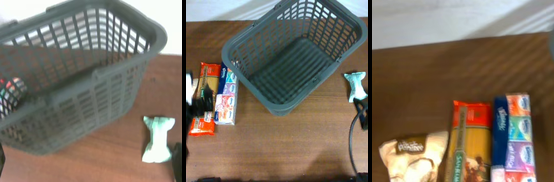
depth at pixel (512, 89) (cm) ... 51.5
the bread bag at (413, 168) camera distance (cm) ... 40.8
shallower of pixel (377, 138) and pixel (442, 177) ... pixel (442, 177)
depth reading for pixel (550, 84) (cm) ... 50.5
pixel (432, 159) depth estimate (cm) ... 42.4
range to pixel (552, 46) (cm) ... 20.4
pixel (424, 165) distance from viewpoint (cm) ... 41.5
